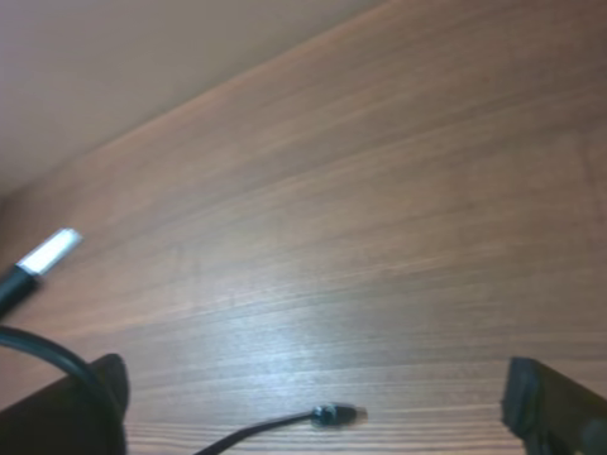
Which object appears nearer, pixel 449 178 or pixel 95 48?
pixel 449 178

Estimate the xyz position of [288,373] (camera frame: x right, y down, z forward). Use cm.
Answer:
(-1.4, 14.7, 41.2)

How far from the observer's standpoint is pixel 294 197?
1.645ft

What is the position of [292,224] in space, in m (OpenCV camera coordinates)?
(-0.012, -0.004, 0.486)

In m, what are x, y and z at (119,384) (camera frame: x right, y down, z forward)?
(-0.042, 0.036, 0.095)

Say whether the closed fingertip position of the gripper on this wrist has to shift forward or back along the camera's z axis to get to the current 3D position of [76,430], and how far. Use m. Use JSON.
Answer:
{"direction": "back", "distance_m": 0.017}

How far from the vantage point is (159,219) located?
63.1 centimetres

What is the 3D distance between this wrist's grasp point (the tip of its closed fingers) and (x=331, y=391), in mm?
311

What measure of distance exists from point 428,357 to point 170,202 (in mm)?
447

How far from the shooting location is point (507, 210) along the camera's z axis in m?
0.359

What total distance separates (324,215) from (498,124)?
204 mm

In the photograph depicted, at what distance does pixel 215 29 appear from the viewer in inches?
24.17

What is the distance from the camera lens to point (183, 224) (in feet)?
1.949

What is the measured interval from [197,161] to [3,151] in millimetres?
485

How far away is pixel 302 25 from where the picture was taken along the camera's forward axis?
2.001 feet

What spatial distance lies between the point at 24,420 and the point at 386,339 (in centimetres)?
33.8

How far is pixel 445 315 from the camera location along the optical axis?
0.353m

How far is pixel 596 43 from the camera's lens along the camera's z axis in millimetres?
374

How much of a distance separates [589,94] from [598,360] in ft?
0.776

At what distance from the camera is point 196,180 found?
62.0 centimetres

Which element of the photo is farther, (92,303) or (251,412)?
(92,303)

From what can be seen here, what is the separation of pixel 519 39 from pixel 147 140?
602 millimetres

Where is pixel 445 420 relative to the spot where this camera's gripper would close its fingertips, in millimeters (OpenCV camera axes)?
(109, 120, 226)

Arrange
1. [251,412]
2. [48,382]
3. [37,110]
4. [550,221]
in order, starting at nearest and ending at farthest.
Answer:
1. [550,221]
2. [251,412]
3. [48,382]
4. [37,110]

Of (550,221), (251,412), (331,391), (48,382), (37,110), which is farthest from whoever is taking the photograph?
(37,110)

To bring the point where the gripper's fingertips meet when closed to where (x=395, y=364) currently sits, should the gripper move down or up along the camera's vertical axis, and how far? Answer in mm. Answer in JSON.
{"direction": "down", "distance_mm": 87}

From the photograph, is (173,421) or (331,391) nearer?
(331,391)
